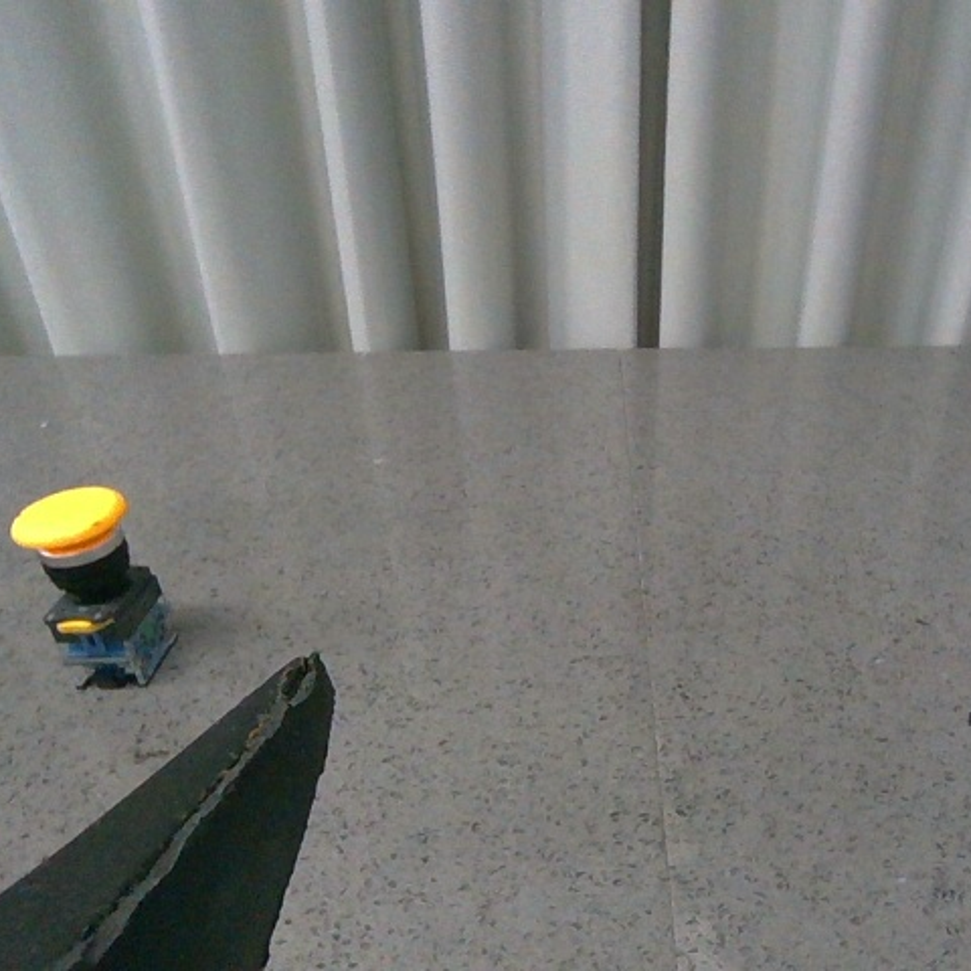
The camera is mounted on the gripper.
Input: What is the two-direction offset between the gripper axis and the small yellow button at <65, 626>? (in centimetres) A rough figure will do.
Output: left: 20 cm / down: 12 cm
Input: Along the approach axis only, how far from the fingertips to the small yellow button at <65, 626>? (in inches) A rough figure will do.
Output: 6 in
